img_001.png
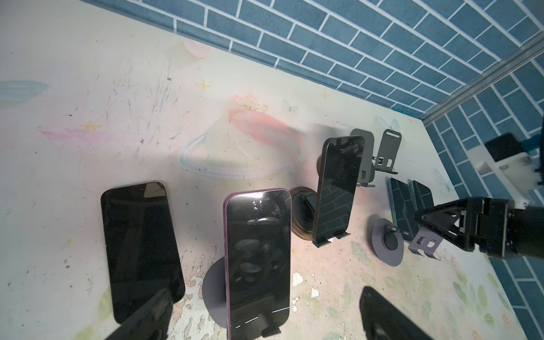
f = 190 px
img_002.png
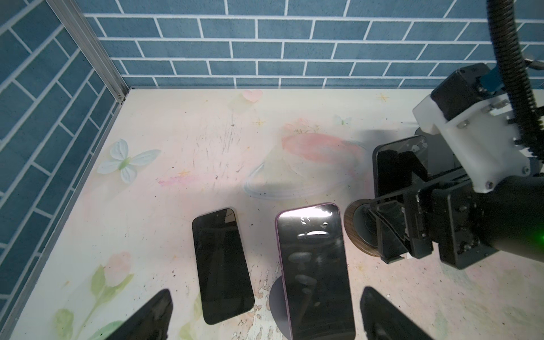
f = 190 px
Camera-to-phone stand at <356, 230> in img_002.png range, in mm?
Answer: Estimated at 314 mm.
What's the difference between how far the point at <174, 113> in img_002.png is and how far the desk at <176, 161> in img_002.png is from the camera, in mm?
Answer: 68 mm more distance.
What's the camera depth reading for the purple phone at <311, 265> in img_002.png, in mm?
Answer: Around 198 mm.
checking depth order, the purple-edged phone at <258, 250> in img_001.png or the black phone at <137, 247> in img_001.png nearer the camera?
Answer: Closer: the purple-edged phone
